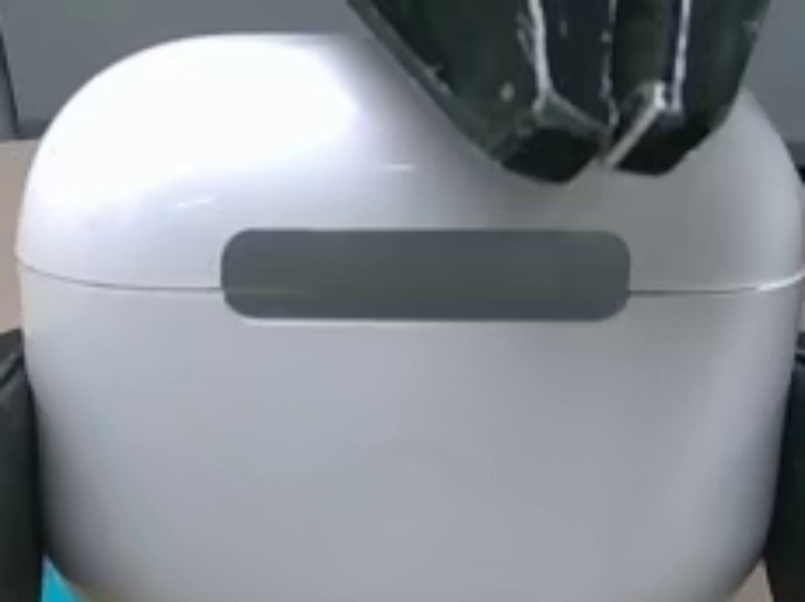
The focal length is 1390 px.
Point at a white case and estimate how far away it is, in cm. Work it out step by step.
Position in the image: (327, 456)
Edges: (26, 353), (792, 353)
Apparent span = 792 − 26 = 766 px
True span ≈ 4.8 cm
Distance = focal length × true span ÷ apparent span = 1390 × 4.8 ÷ 766 = 8.7 cm
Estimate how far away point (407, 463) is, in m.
0.087
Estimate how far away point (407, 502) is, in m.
0.088
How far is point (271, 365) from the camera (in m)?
0.087
